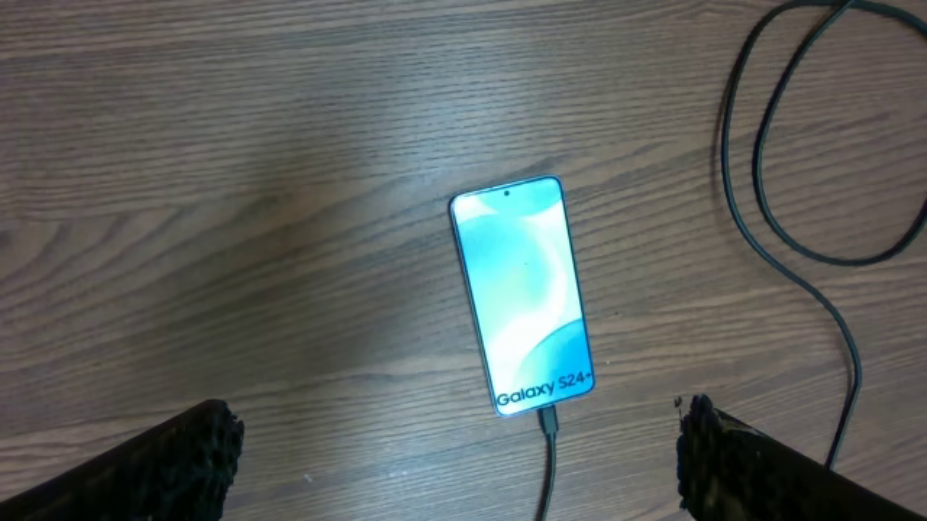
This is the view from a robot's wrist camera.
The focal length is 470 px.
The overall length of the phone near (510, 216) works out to 6 inches.
